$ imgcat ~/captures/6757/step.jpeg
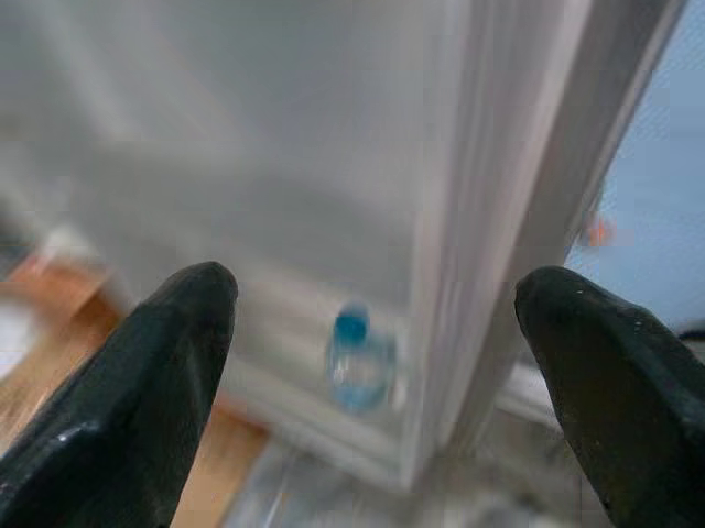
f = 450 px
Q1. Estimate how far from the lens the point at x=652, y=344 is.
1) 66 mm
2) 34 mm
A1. 1) 66 mm

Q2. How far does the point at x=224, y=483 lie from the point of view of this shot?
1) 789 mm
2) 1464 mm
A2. 1) 789 mm

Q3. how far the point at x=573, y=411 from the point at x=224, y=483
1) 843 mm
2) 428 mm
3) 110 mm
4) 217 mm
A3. 1) 843 mm

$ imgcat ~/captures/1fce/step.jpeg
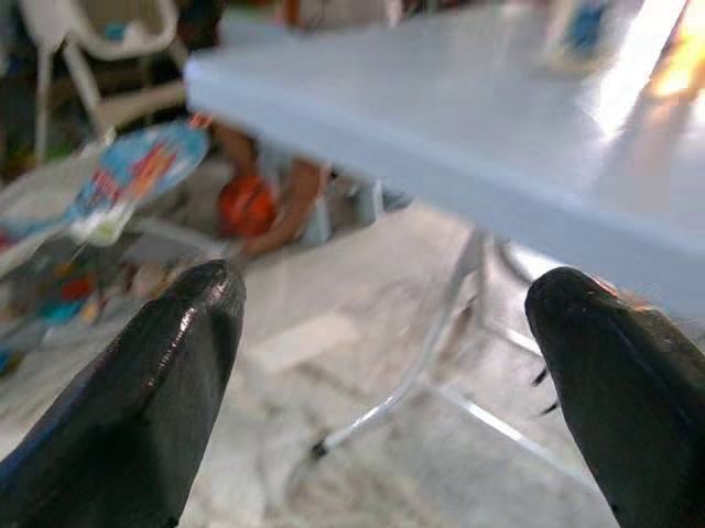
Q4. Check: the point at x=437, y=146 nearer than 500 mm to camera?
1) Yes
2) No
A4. 1) Yes

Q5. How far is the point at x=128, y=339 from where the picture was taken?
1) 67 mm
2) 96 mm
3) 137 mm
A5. 1) 67 mm

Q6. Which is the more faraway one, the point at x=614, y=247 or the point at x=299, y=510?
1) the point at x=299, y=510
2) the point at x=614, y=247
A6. 1) the point at x=299, y=510

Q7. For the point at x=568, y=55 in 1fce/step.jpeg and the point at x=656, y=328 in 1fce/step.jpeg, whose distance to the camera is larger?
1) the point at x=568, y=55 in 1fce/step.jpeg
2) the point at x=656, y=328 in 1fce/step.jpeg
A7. 1) the point at x=568, y=55 in 1fce/step.jpeg

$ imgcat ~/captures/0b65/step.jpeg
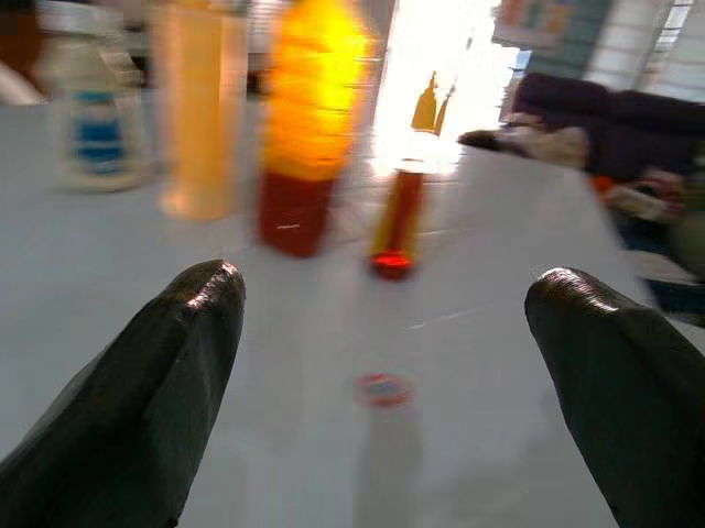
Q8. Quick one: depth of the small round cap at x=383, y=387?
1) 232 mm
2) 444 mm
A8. 1) 232 mm

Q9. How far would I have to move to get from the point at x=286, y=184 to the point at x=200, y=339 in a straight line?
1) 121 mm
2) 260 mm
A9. 2) 260 mm

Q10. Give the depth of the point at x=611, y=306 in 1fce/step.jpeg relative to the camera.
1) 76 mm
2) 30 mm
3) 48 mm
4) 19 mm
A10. 1) 76 mm

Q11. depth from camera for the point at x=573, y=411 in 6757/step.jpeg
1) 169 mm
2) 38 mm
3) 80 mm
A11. 3) 80 mm

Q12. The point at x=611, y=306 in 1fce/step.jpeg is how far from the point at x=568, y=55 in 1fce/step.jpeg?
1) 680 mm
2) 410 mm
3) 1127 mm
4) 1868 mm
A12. 2) 410 mm

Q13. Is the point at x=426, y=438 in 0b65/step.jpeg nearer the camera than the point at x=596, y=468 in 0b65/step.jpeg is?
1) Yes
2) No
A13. 2) No

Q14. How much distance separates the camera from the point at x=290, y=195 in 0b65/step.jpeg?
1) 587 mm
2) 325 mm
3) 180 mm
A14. 2) 325 mm

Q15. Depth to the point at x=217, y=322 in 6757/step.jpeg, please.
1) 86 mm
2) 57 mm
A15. 1) 86 mm

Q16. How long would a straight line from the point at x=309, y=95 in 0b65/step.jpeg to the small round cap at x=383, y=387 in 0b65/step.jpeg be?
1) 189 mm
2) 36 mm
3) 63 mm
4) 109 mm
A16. 1) 189 mm

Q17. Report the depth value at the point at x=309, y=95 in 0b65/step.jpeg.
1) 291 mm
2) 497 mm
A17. 1) 291 mm

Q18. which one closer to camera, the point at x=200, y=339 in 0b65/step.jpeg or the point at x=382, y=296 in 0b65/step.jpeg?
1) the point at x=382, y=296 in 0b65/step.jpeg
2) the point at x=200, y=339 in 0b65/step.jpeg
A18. 2) the point at x=200, y=339 in 0b65/step.jpeg

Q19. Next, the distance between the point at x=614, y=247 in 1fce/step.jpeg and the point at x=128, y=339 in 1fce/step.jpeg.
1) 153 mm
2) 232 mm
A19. 2) 232 mm

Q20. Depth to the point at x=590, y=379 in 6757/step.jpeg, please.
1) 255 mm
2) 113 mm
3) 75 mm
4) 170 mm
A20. 3) 75 mm

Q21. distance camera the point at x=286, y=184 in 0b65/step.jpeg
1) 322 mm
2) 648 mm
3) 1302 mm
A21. 1) 322 mm

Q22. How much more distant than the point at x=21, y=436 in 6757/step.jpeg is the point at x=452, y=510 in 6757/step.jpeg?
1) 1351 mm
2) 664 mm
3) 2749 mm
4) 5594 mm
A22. 2) 664 mm

